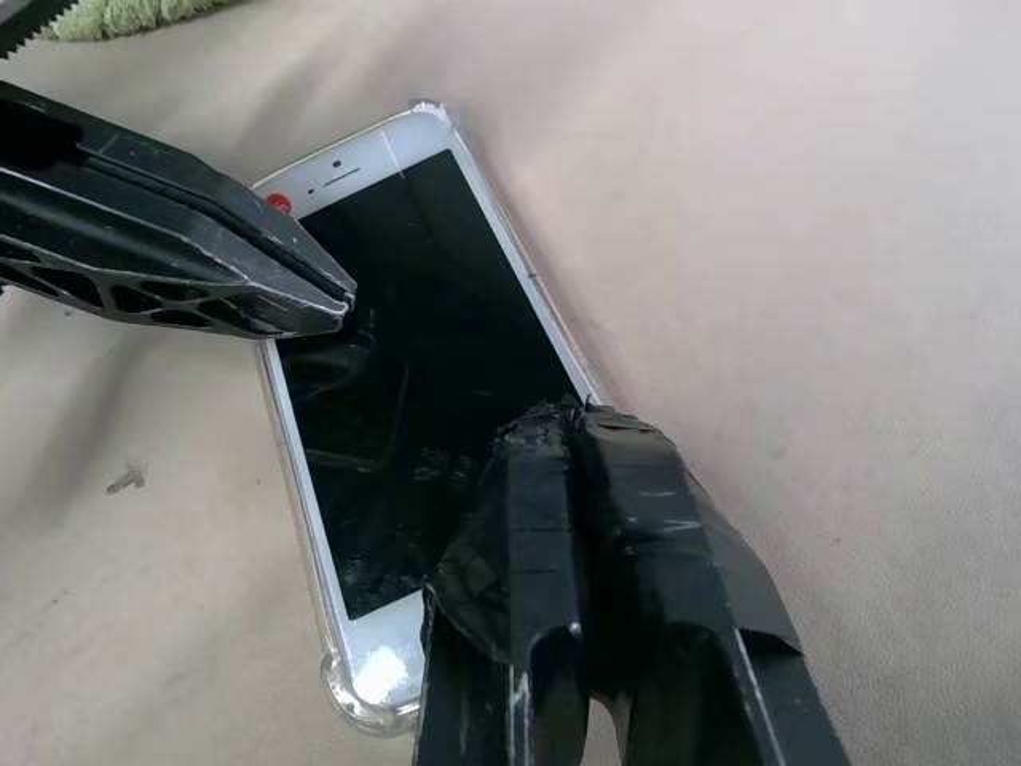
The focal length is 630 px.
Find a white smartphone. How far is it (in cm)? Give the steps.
Pixel: (391, 406)
Edges: (283, 443), (592, 381)
Size in pixels = √((592 - 283)² + (443 - 381)²) = 315 px
Physical size ≈ 5.7 cm
Distance from the camera = focal length · physical size / size in pixels = 630 · 5.7 / 315 = 11.4 cm
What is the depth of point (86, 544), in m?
0.12
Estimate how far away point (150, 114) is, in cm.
16.7
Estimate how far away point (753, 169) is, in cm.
12.2
